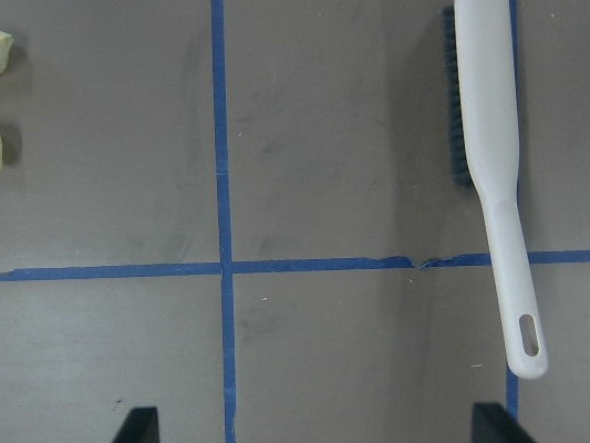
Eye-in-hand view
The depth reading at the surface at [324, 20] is 413 millimetres.
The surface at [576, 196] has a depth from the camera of 431 millimetres.
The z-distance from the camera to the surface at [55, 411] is 422 millimetres.
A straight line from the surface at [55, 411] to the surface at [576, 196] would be 470 millimetres long.
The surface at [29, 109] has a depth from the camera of 407 millimetres.
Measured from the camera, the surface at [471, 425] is 449 millimetres away.
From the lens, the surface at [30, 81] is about 405 millimetres away.
